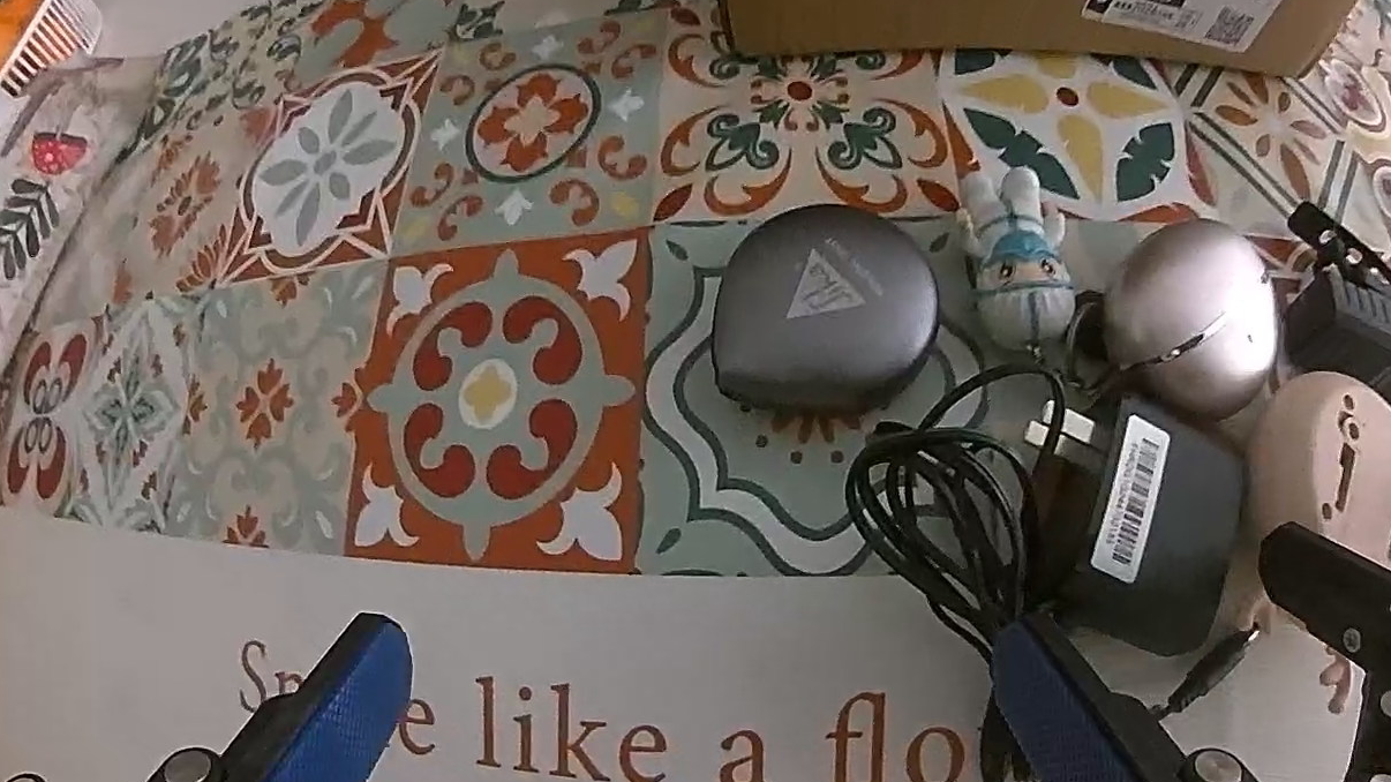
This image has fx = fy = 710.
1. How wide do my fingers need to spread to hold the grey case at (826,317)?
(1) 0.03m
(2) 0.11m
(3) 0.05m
3
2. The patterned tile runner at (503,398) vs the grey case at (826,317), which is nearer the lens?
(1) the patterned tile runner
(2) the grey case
2
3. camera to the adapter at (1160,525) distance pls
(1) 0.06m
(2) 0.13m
2
